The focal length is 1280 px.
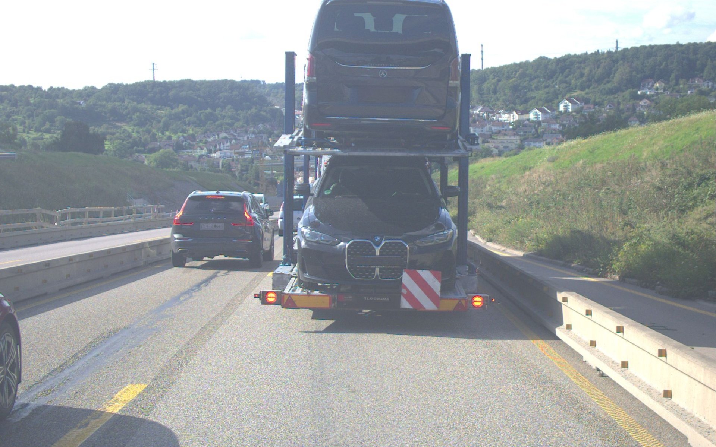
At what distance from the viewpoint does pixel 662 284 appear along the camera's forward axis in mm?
21141

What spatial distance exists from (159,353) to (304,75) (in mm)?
6210

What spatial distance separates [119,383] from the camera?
33.8 feet

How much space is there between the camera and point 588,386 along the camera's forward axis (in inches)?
407

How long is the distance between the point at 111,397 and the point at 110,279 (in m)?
13.4

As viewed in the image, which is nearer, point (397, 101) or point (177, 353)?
point (177, 353)

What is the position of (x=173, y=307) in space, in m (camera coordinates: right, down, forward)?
(-2.43, 1.18, 17.00)

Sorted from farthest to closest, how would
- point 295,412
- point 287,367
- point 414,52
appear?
point 414,52 > point 287,367 > point 295,412

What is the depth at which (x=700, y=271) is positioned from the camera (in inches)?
755

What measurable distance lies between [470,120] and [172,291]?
553 cm

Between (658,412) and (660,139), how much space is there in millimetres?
67240

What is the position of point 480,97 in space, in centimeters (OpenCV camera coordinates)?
(169, -164, 1732)

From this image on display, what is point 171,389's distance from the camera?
10030 mm

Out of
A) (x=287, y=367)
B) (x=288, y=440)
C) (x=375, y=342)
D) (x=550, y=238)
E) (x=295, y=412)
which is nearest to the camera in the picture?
(x=288, y=440)

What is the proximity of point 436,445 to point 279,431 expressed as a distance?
1077 mm

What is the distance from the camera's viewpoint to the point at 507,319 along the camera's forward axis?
52.2ft

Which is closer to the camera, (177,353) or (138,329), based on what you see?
(177,353)

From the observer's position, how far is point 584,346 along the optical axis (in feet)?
39.8

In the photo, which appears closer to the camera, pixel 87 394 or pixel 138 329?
pixel 87 394

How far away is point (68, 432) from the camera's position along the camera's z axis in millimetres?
8160

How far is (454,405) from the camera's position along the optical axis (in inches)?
367

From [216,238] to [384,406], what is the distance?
1696cm

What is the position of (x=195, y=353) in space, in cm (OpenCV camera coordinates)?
(-153, 128, 1218)
